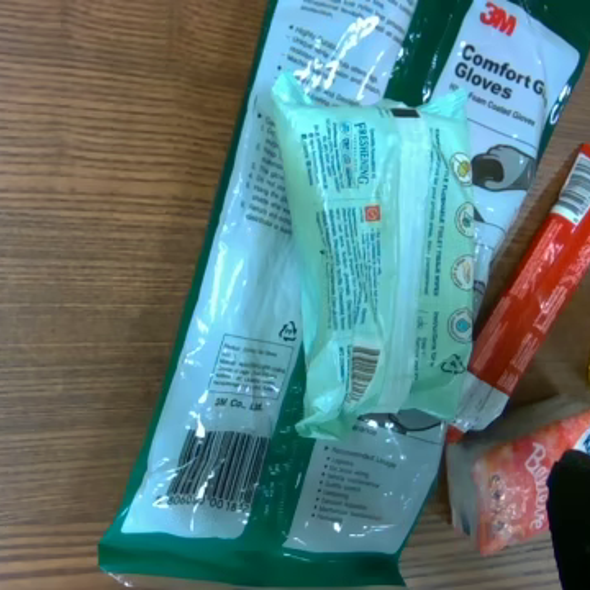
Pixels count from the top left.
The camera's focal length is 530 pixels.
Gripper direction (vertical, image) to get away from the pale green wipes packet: down.
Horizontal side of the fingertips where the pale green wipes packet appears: right
